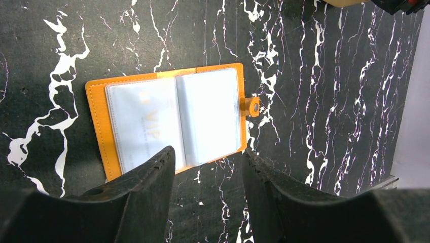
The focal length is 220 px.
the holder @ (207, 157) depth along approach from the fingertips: 4 cm
